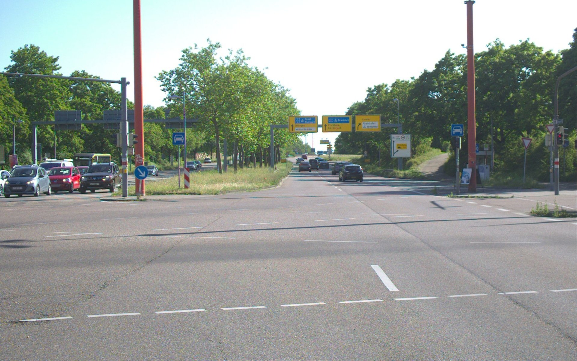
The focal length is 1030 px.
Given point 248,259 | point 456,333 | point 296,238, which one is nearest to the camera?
point 456,333

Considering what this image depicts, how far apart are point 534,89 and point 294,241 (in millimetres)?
56548

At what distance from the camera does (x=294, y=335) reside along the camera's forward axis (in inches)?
374

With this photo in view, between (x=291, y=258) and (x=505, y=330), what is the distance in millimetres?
7223

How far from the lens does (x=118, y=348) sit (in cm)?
880

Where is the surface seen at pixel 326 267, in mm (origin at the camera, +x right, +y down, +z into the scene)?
(591, 1341, 15391)

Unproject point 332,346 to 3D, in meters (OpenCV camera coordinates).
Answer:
(0.40, 1.46, 8.93)

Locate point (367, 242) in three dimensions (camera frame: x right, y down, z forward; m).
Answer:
(1.57, 1.26, 20.07)

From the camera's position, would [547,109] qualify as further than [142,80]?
Yes

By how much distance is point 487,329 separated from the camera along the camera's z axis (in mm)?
9889

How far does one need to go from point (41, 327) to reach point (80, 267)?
5401mm

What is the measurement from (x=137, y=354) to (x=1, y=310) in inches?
120

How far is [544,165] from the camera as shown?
248 ft

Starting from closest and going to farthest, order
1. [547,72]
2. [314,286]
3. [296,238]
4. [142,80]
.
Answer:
1. [314,286]
2. [296,238]
3. [142,80]
4. [547,72]

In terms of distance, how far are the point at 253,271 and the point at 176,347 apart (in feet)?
19.1

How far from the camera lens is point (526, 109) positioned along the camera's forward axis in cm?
7520

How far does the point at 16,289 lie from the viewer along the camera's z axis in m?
12.7

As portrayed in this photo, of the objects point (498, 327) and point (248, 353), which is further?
point (498, 327)

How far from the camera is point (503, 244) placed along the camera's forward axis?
769 inches

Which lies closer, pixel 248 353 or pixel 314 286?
pixel 248 353

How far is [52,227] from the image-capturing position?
967 inches

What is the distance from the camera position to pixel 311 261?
16202 mm

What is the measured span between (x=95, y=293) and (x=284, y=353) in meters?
4.35
